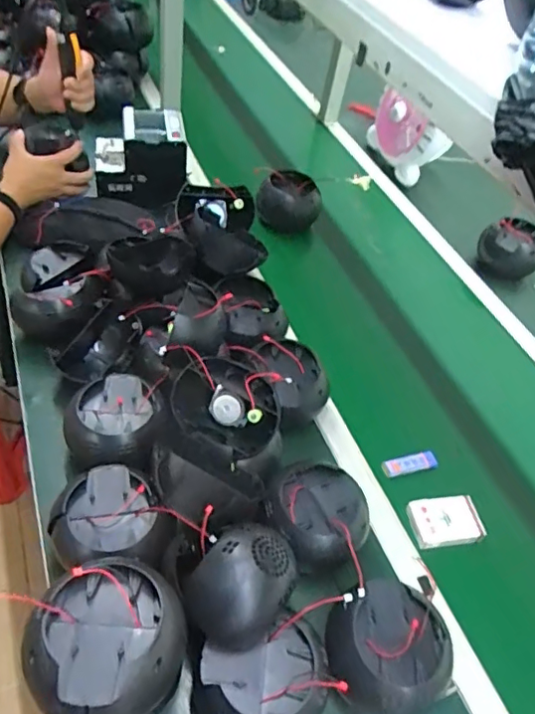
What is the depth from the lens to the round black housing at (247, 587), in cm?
57.5
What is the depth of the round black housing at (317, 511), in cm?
68.3
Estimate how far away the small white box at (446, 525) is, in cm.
74.5
